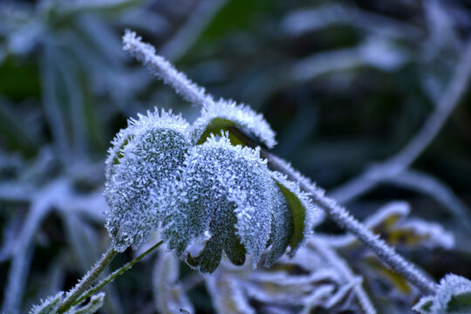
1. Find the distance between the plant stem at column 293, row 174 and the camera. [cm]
Looks like 12 cm.
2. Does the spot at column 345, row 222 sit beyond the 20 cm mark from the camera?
nope
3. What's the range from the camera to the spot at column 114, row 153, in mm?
Approximately 107 mm.
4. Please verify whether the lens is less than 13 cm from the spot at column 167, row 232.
yep
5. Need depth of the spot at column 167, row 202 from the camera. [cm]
Its depth is about 10 cm.
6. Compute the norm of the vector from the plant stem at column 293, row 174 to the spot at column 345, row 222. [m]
The distance is about 0.01 m.
